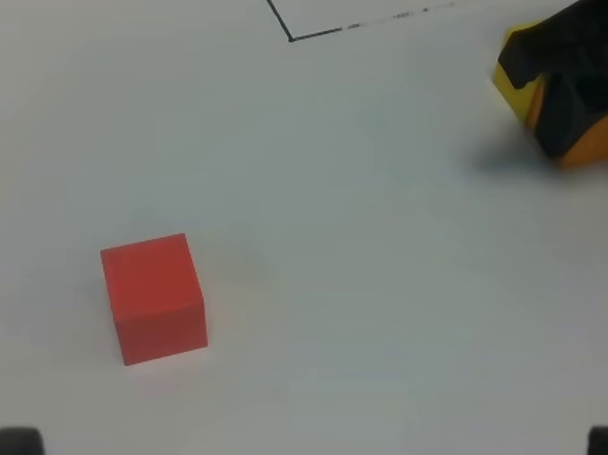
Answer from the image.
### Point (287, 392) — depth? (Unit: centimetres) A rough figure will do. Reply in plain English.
The camera sees point (287, 392) at a depth of 40 cm.

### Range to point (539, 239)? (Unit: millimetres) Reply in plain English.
From the viewpoint of this photo, point (539, 239) is 456 mm away.

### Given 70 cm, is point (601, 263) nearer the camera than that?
yes

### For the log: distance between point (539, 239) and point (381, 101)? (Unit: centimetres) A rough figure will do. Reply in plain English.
The estimated distance from point (381, 101) to point (539, 239) is 13 cm.

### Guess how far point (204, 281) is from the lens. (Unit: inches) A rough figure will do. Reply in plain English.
The camera is separated from point (204, 281) by 17 in.

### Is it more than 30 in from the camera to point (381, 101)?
no

